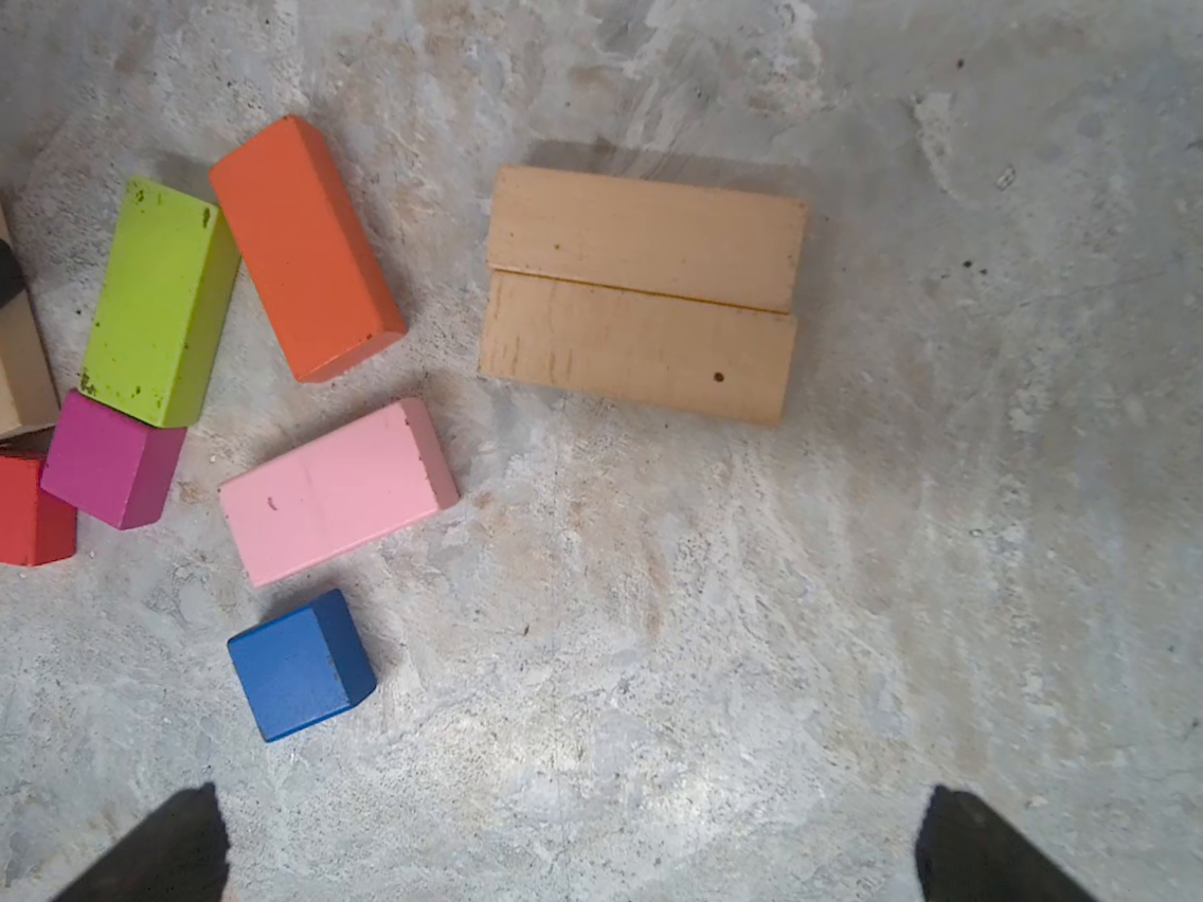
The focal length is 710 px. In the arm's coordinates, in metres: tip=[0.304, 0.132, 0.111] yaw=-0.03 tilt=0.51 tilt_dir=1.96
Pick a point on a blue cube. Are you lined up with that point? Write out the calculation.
Blue cube: at (303, 665)
Where the gripper would land: (643, 627)
Gap right in the picture ≈ -0.091 m
Gap up in the picture ≈ -0.011 m
Picture right, in the arm's axes = (cos(yaw), sin(yaw)) = (cos(-0.03), sin(-0.03)) = (1.000, -0.030)
Picture up, in the arm's axes = (-sin(yaw), cos(yaw)) = (0.030, 1.000)
Move = gap right * picture right + gap up * picture up = -0.091 * (1.000, -0.030) + (-0.011) * (0.030, 1.000) = (-0.091, -0.008) m
Target = tip + move = (0.304, 0.132) + (-0.091, -0.008) = (0.213, 0.124) m
Distance to move = sqrt((-0.091)^2 + (-0.008)^2) = 0.091 m
Lined up (within 0.02 m)? 0.091 >= 0.02, so no
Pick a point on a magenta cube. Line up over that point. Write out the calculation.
Magenta cube: at (112, 458)
Where the gripper would land: (643, 627)
Gap right in the picture ≈ -0.149 m
Gap up in the picture ≈ 0.043 m
Picture right, in the arm's axes = (cos(yaw), sin(yaw)) = (cos(-0.03), sin(-0.03)) = (1.000, -0.030)
Picture up, in the arm's axes = (-sin(yaw), cos(yaw)) = (0.030, 1.000)
Move = gap right * picture right + gap up * picture up = -0.149 * (1.000, -0.030) + 0.043 * (0.030, 1.000) = (-0.148, 0.047) m
Target = tip + move = (0.304, 0.132) + (-0.148, 0.047) = (0.156, 0.179) m
Distance to move = sqrt((-0.148)^2 + 0.047^2) = 0.155 m
Already lined up (within 0.02 m)? 0.155 >= 0.02, so no
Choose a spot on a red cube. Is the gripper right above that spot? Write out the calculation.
Red cube: at (14, 524)
Where the gripper would land: (643, 627)
Gap right in the picture ≈ -0.185 m
Gap up in the picture ≈ 0.024 m
Picture right, in the arm's axes = (cos(yaw), sin(yaw)) = (cos(-0.03), sin(-0.03)) = (1.000, -0.030)
Picture up, in the arm's axes = (-sin(yaw), cos(yaw)) = (0.030, 1.000)
Move = gap right * picture right + gap up * picture up = -0.185 * (1.000, -0.030) + 0.024 * (0.030, 1.000) = (-0.184, 0.030) m
Target = tip + move = (0.304, 0.132) + (-0.184, 0.030) = (0.120, 0.162) m
Distance to move = sqrt((-0.184)^2 + 0.030^2) = 0.186 m
Lined up (within 0.02 m)? 0.186 >= 0.02, so no
